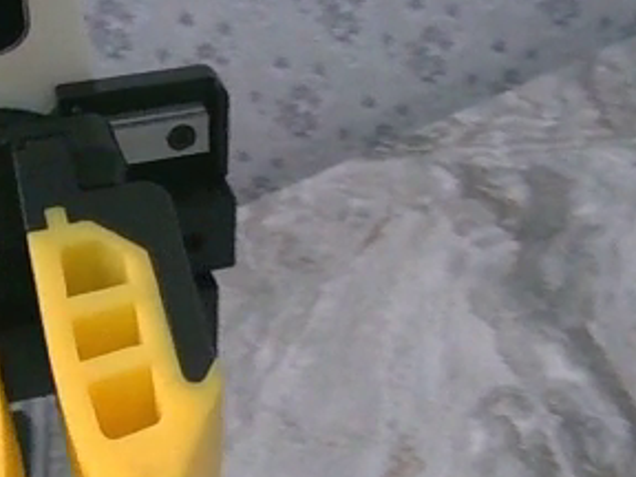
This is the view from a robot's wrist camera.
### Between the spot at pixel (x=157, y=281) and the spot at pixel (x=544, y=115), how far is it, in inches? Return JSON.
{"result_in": 23.1}

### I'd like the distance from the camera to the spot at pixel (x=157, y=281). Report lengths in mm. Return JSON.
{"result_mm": 141}

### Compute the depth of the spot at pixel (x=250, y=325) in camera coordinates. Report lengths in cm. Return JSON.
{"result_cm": 59.3}

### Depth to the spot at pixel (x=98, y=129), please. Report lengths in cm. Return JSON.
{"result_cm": 16.1}

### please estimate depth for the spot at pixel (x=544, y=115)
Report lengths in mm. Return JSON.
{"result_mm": 688}

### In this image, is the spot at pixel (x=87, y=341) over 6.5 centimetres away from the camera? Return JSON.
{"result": true}

